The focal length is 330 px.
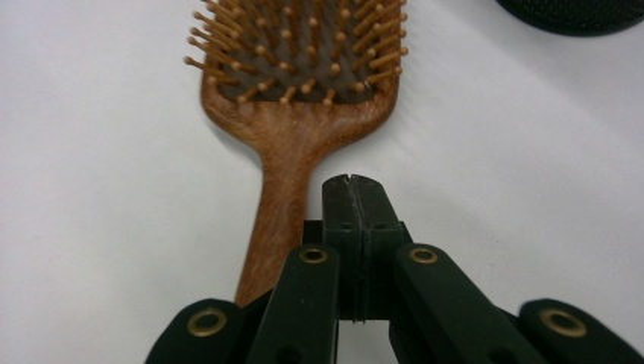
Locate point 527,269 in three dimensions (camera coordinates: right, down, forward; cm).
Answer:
(7.6, 3.2, 12.1)

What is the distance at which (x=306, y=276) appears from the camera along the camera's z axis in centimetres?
6.4

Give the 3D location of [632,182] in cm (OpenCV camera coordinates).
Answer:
(12.2, 0.0, 12.8)

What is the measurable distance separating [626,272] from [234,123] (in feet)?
0.511

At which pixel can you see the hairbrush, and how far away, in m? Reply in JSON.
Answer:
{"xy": [304, 75], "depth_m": 0.132}

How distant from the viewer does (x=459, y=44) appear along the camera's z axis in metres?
0.152

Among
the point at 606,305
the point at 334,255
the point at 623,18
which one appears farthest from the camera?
the point at 623,18

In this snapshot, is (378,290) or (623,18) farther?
(623,18)

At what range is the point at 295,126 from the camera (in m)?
0.128

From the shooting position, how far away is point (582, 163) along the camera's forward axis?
0.131 metres

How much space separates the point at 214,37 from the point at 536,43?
14.4 cm

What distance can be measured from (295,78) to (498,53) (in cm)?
9.4

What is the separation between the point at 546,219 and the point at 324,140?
0.090 m

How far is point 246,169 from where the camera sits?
139mm

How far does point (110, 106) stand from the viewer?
15.2 centimetres

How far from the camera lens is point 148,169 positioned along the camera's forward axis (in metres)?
0.141

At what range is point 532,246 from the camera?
0.123 metres

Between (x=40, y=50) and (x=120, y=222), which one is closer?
(x=120, y=222)
